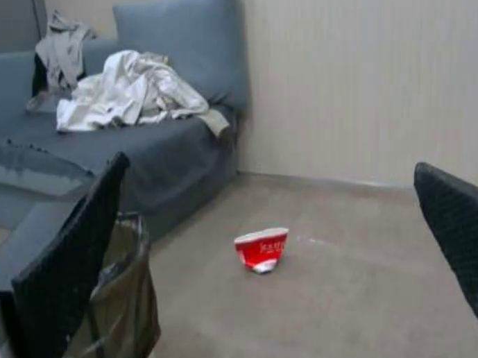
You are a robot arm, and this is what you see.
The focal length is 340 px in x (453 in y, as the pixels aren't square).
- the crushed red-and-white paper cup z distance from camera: 964 mm.
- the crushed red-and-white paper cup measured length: 134 mm.
